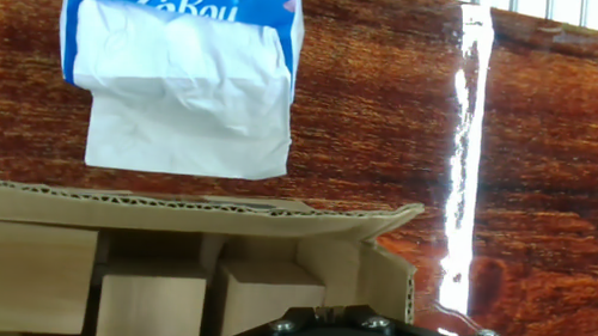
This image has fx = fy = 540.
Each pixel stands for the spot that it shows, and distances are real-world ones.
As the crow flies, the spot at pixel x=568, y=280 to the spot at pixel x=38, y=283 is 45.6 centimeters.
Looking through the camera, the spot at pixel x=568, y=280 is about 51.1 centimeters away.
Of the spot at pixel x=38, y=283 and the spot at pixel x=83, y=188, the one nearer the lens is the spot at pixel x=38, y=283.
